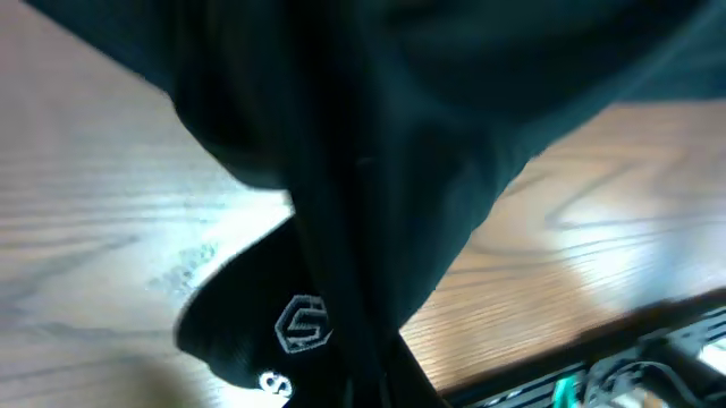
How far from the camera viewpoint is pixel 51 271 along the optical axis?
7.85 inches

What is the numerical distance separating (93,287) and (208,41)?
0.502 feet

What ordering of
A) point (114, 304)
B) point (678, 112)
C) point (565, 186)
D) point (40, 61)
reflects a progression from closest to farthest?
1. point (40, 61)
2. point (114, 304)
3. point (565, 186)
4. point (678, 112)

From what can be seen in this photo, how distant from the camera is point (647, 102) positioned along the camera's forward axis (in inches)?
13.06

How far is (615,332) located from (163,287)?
0.469 meters

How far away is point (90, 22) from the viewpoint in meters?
0.174

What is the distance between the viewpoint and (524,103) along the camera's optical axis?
0.272 m

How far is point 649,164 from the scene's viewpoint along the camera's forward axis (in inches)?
14.11

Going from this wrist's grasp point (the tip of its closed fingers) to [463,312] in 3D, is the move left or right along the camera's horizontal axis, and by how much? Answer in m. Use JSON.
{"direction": "right", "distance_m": 0.087}

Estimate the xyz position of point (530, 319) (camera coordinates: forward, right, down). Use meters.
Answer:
(0.361, 0.162, 0.113)

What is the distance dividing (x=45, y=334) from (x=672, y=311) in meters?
0.624

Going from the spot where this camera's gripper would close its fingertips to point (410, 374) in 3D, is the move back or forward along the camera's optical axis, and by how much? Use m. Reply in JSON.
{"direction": "back", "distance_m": 0.031}

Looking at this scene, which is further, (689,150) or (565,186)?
(689,150)

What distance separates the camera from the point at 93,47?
0.177 meters

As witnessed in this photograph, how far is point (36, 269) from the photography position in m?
0.196

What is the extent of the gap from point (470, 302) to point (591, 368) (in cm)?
18.2

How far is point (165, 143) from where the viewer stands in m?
0.201

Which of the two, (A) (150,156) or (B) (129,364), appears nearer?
(A) (150,156)

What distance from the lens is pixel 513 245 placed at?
323 millimetres

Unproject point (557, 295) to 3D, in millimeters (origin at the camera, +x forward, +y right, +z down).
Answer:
(366, 191, 91)

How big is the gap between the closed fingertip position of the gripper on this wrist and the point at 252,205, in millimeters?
154

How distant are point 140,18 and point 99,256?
130 mm

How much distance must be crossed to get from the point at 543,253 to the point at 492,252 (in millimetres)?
61

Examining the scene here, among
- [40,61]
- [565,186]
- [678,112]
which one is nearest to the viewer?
[40,61]

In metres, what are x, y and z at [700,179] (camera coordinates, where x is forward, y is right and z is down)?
(0.398, 0.365, -0.027)

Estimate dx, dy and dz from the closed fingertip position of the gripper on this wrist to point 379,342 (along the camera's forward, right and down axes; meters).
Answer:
(-0.019, 0.004, -0.005)

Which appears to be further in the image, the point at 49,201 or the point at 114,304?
the point at 114,304
